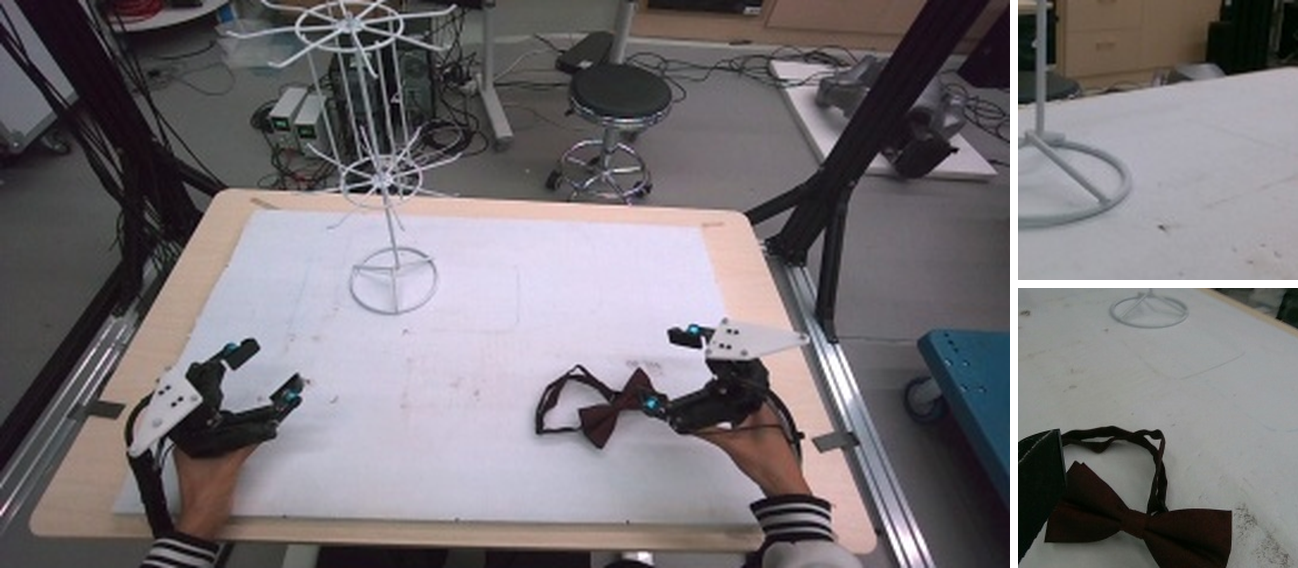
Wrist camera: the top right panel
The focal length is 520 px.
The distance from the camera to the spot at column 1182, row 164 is 0.38m.
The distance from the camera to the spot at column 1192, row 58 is 3.74m.
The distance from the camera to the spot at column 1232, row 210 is 0.31m.
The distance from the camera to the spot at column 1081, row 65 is 3.15m.
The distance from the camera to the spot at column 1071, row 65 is 3.10m.
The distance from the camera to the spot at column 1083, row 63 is 3.15m.
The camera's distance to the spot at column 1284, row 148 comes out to 0.43m.
